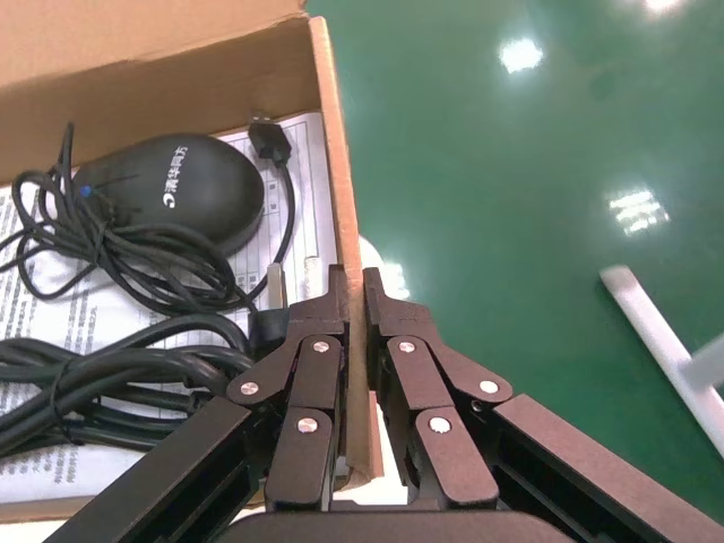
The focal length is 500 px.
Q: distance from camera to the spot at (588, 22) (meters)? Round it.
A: About 1.37 meters
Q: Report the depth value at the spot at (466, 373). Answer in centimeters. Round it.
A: About 11 centimeters
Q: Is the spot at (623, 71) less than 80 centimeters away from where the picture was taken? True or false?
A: False
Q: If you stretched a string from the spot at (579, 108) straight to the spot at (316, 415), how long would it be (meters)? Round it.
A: About 1.34 meters
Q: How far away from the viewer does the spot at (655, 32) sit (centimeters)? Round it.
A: About 134 centimeters
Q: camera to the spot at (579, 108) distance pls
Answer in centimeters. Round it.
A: About 125 centimeters
